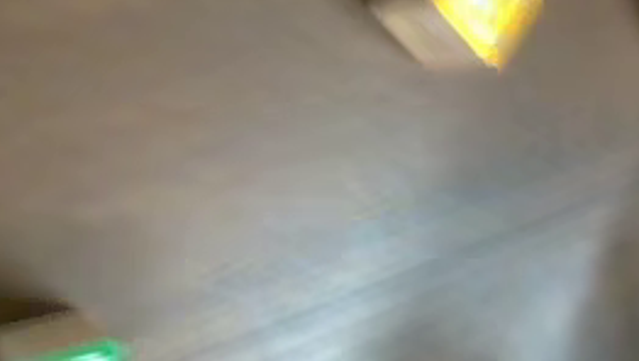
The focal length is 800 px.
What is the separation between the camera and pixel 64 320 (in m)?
0.22

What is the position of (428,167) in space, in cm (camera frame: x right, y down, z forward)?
(3.8, -0.4, 29.8)

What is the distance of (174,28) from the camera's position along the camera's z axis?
23.9cm

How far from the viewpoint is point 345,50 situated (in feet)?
0.90

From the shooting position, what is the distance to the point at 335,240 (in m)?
0.28

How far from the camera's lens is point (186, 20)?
241 millimetres

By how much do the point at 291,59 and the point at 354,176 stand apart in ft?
0.15

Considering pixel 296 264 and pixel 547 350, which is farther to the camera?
pixel 547 350

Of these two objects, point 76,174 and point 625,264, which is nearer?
point 76,174

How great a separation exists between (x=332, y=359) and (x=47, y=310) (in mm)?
106

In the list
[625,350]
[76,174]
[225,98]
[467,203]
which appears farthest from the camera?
[625,350]

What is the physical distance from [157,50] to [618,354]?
9.86 inches

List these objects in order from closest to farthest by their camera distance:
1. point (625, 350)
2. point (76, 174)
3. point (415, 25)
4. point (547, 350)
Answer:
point (76, 174)
point (415, 25)
point (547, 350)
point (625, 350)

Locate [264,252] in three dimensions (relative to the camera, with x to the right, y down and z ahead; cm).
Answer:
(-1.9, 2.4, 26.3)

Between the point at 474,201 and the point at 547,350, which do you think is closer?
the point at 474,201

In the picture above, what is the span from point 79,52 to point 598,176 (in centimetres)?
22.4

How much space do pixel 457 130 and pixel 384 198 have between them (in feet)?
0.13

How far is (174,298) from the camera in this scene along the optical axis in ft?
0.81

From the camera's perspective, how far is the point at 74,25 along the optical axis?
22.2 cm

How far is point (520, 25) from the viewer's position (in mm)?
317

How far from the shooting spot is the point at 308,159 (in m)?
0.27

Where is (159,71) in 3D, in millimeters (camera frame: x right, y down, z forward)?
(-49, -33, 238)

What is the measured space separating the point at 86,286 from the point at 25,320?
2.1 cm
